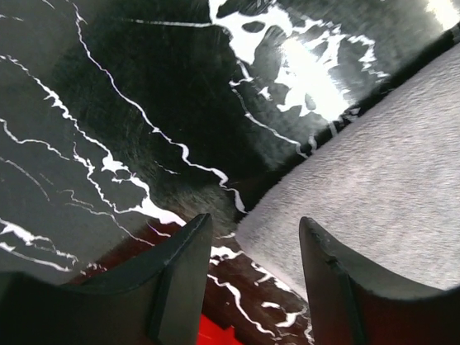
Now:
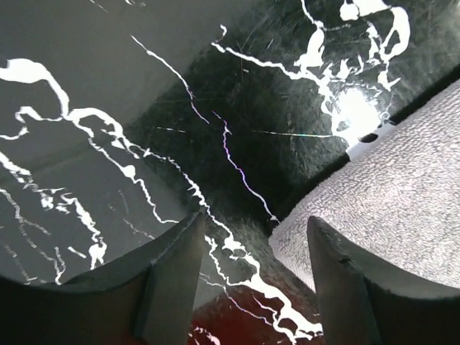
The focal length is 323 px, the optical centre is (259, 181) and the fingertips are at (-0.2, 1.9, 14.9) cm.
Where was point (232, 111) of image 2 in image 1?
out of view
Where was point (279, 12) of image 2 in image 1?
out of view
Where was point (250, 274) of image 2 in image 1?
[140, 198]
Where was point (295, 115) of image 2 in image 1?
out of view
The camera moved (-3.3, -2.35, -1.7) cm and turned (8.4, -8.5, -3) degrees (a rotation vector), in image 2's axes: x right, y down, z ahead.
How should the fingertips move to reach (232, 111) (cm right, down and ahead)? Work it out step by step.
In image 1: out of view, so can't triangulate
Depth ~ 16.1 cm
Right of the camera = (x - centre x) * depth / focal length = (232 - 259) * 16.1 / 323 = -1.3 cm
Down from the camera = (y - centre y) * depth / focal length = (111 - 181) * 16.1 / 323 = -3.5 cm
Offset = (right, down, depth) - fingertips = (-1.3, -3.5, 16.1) - (-0.2, 1.9, 14.9) = (-1.1, -5.4, 1.2) cm
Between the fingers? no
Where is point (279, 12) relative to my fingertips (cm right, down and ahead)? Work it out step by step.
In image 1: out of view, so can't triangulate
Depth ~ 14.6 cm
Right of the camera = (x - centre x) * depth / focal length = (279 - 259) * 14.6 / 323 = 0.9 cm
Down from the camera = (y - centre y) * depth / focal length = (12 - 181) * 14.6 / 323 = -7.6 cm
Offset = (right, down, depth) - fingertips = (0.9, -7.6, 14.6) - (-0.2, 1.9, 14.9) = (1.1, -9.5, -0.3) cm
Between the fingers? no
